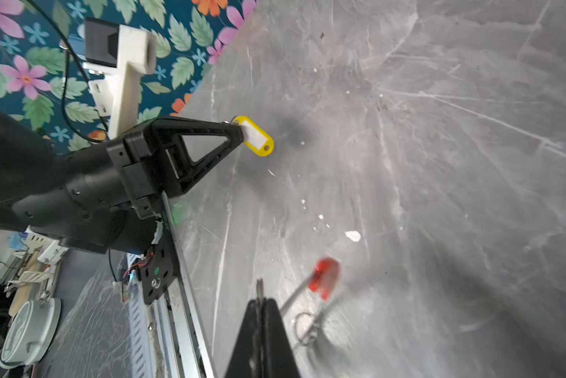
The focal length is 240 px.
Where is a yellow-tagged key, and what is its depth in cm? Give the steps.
Pixel: (257, 140)
Endpoints: (233, 119), (271, 152)
Apparent size = √((271 − 233)² + (152 − 119)²) = 50 px
True size ≈ 4.9 cm
Depth = focal length × true size / apparent size = 240 × 4.9 / 50 = 23.5 cm
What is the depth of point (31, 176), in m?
0.183
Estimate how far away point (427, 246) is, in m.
0.179
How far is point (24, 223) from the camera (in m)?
0.215
